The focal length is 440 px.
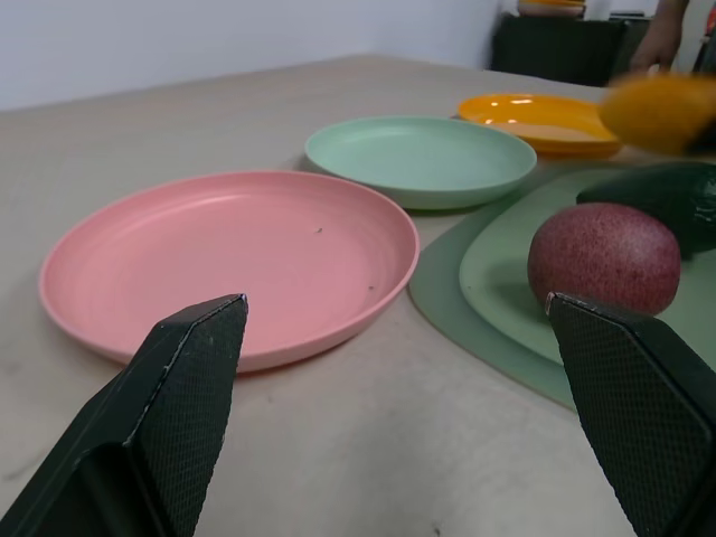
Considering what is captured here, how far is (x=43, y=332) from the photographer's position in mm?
205

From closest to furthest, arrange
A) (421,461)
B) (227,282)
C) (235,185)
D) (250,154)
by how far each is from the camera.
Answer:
(421,461), (227,282), (235,185), (250,154)

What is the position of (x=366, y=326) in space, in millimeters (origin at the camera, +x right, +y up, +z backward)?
(4, -26, -213)

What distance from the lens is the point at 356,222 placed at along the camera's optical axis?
28.6 cm

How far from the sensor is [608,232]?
0.184 metres

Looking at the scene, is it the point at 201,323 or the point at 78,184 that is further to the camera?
the point at 78,184

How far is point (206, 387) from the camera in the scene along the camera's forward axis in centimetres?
7.8

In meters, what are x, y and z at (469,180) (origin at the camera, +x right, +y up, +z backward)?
(0.089, 0.073, -0.354)

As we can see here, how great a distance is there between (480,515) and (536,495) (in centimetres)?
2.1

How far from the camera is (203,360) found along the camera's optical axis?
77 mm

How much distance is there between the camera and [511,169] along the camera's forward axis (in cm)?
36.0

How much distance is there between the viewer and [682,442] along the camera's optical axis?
0.199 feet

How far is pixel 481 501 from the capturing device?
0.141 m

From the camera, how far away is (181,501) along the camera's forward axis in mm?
68

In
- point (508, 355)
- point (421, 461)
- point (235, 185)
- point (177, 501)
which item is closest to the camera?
point (177, 501)

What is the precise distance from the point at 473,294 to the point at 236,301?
0.513ft

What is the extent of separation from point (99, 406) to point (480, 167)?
0.361 metres

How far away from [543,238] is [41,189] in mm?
368

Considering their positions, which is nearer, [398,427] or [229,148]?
[398,427]

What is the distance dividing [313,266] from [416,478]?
13.6 centimetres

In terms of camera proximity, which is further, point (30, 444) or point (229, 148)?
point (229, 148)

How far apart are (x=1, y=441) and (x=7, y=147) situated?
0.395 metres

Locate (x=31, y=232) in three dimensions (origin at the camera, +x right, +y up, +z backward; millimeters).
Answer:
(-214, 26, -285)
